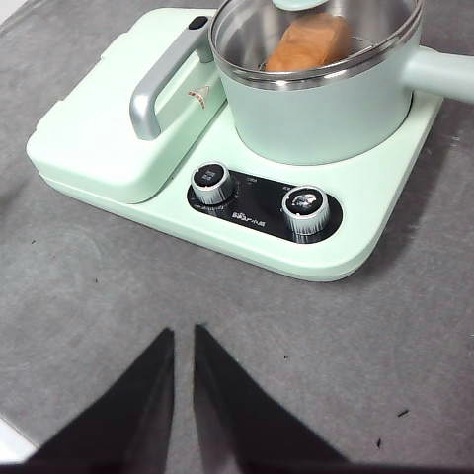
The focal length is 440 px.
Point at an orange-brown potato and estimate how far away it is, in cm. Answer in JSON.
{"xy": [311, 41], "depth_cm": 33.3}
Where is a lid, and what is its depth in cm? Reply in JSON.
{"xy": [248, 34], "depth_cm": 38.0}
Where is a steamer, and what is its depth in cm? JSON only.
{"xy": [322, 110], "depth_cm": 32.7}
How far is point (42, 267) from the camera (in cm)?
47.6
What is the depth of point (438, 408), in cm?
29.6
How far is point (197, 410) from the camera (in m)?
0.112
